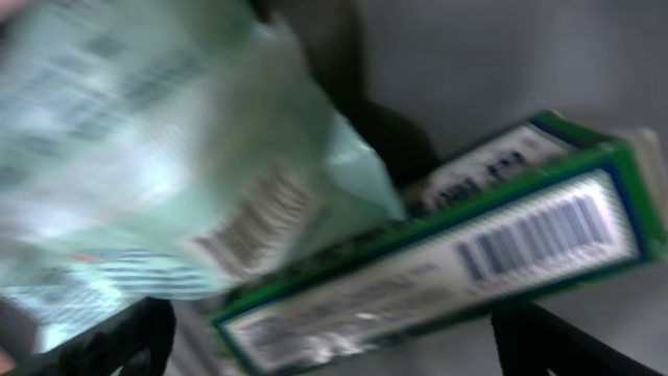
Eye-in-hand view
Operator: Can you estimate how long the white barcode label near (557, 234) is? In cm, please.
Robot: about 8.3 cm
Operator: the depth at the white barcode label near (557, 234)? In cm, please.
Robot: about 5.8 cm
